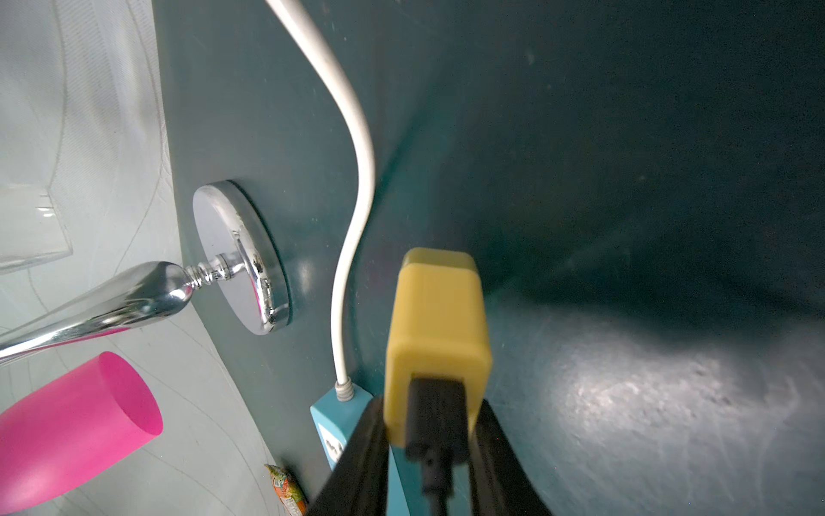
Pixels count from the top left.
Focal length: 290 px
- You're looking through the wrist camera. How would you move to aim straight at the yellow plug @ column 435, row 321? I need it in centimeters.
- The end effector points straight at the yellow plug @ column 435, row 321 after shifting 0.4 cm to the right and 3.9 cm up.
